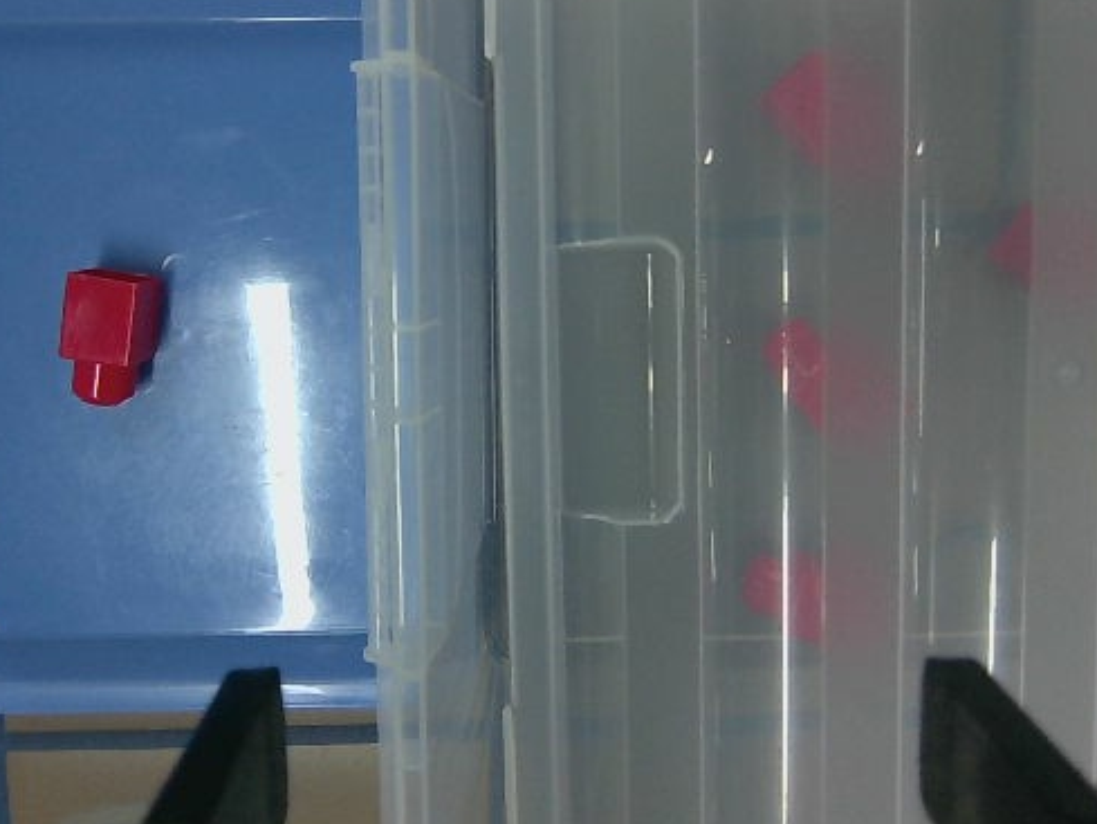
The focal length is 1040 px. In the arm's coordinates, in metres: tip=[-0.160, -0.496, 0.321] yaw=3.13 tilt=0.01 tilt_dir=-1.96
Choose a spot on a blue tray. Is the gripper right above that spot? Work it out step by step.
Blue tray: pixel (117, 106)
Spot straight below the gripper: (540, 369)
Offset right in the image ≈ -0.188 m
Offset up in the image ≈ 0.121 m
Image right, in the arm's axes = (cos(yaw), sin(yaw)) = (cos(3.13), sin(3.13)) = (-1.000, 0.012)
Image up, in the arm's axes = (-sin(yaw), cos(yaw)) = (-0.012, -1.000)
Move = offset right * image right + offset up * image up = -0.188 * (-1.000, 0.012) + 0.121 * (-0.012, -1.000) = (0.187, -0.123) m
New position = tip + move = (-0.160, -0.496) + (0.187, -0.123) = (0.027, -0.619) m
Length of the move = sqrt(0.187^2 + (-0.123)^2) = 0.224 m
Lined up (within 0.02 m)? 0.224 >= 0.02, so no
